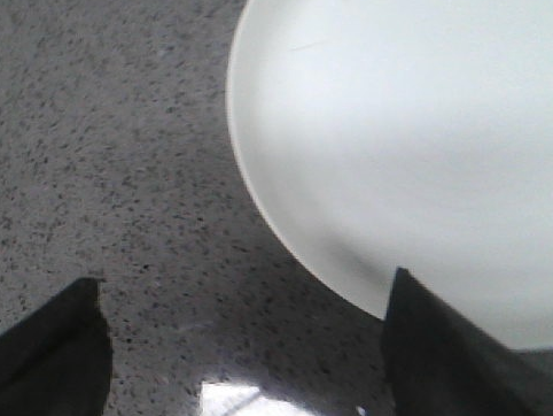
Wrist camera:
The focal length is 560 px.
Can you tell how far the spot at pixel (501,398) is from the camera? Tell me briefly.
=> Around 7.7 cm.
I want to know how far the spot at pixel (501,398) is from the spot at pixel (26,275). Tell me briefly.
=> Close to 21.8 cm.
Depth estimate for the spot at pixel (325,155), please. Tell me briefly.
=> It's 23.3 cm away.
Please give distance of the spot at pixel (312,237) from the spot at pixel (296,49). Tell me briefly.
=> Roughly 8.3 cm.
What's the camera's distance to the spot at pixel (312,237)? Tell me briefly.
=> 21.8 cm, roughly.
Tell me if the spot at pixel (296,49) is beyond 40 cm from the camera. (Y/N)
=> N
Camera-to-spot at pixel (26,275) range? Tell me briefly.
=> I'd say 24.5 cm.
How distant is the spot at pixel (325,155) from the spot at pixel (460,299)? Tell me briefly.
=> About 7.5 cm, straight-line.
